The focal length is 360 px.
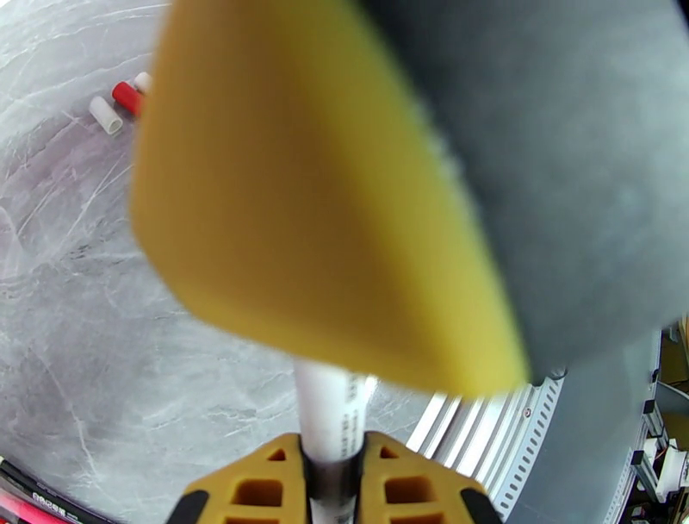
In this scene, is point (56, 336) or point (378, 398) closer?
point (56, 336)

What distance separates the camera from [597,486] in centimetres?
35.4

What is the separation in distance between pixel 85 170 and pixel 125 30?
0.558ft

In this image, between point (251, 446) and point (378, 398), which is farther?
point (378, 398)

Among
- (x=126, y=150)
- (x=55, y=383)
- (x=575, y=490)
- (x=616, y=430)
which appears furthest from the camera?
(x=616, y=430)

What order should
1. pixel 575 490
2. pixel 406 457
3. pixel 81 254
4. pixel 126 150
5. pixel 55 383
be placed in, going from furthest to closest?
pixel 575 490 → pixel 126 150 → pixel 81 254 → pixel 55 383 → pixel 406 457

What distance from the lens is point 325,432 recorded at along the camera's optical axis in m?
0.071

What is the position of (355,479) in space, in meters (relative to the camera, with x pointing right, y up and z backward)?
(0.004, -0.050, -0.077)

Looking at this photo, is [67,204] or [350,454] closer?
[350,454]

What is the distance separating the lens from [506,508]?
27.7cm

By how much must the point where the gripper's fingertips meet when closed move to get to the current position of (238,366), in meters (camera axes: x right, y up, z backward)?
(-0.067, -0.013, -0.133)

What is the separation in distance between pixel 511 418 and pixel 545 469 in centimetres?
10.7

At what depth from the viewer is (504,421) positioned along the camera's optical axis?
0.298 metres

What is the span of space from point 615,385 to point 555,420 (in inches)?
8.11

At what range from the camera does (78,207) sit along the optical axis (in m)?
0.201

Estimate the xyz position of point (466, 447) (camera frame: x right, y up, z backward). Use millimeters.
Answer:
(113, -153, -275)

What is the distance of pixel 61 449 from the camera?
0.156 m

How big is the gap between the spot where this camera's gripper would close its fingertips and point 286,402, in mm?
149

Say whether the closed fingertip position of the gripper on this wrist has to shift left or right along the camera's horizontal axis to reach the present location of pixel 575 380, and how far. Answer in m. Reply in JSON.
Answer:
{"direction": "right", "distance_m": 0.299}

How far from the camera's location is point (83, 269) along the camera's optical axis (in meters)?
0.194

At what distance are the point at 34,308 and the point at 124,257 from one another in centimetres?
7.9

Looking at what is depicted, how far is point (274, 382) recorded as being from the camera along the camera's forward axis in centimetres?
23.0

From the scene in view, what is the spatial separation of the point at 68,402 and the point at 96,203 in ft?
0.450

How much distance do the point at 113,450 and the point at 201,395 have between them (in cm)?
7.5

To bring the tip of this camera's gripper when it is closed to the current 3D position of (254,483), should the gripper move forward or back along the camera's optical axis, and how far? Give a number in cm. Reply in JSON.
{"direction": "back", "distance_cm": 2.3}

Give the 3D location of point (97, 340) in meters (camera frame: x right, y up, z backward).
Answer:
(-0.153, -0.043, -0.189)

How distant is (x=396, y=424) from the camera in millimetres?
257
